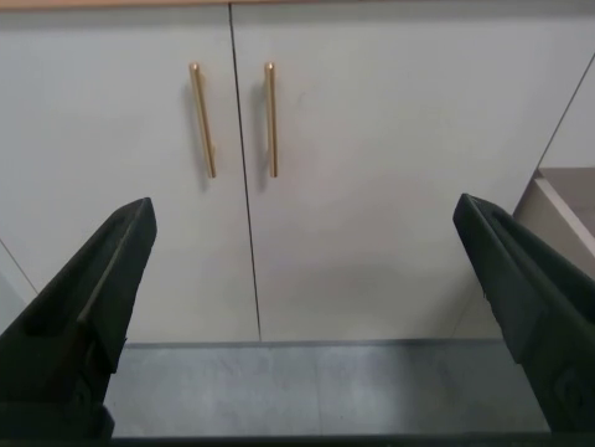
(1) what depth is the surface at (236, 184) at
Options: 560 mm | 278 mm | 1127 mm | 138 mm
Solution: 560 mm
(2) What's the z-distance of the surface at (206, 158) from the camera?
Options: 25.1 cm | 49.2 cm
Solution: 49.2 cm
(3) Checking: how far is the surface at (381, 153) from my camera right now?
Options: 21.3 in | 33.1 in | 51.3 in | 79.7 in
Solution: 21.3 in
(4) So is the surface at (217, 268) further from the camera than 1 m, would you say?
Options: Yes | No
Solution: No
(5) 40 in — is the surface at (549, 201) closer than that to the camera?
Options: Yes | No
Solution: Yes
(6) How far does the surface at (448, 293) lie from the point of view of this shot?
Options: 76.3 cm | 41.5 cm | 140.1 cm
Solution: 76.3 cm
